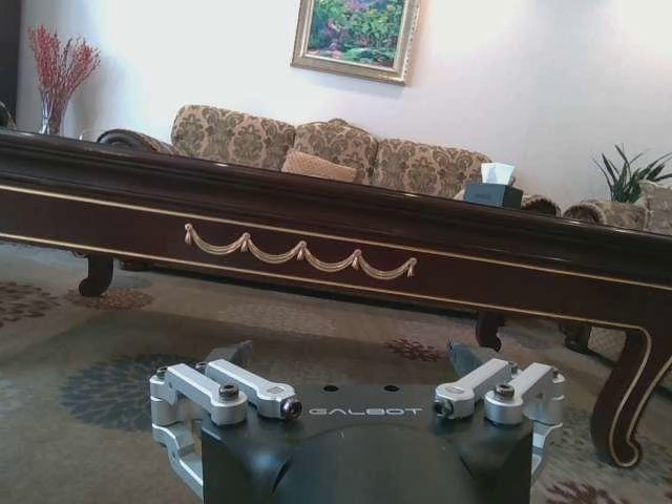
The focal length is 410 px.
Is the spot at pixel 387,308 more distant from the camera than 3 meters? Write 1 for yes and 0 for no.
0
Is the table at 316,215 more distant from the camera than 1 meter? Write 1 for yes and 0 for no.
0
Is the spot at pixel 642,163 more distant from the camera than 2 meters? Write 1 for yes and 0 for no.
1
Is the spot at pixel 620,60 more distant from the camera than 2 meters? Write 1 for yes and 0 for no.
1
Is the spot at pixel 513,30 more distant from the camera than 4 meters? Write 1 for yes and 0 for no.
0
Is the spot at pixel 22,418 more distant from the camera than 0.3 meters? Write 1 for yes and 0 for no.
1
